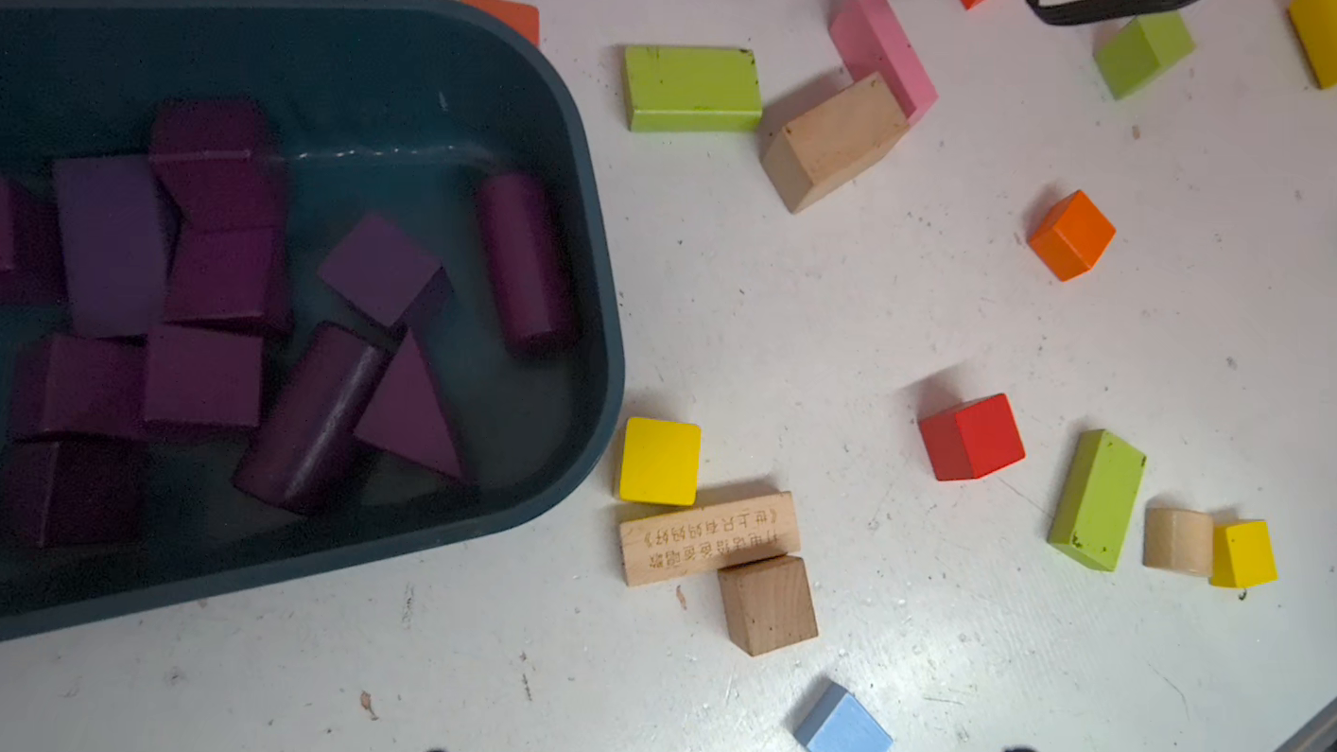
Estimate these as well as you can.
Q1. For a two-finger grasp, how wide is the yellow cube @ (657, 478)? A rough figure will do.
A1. 1 in

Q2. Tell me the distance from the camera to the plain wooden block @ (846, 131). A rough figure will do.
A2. 11 in

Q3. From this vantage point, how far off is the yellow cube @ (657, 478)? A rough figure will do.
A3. 9 in

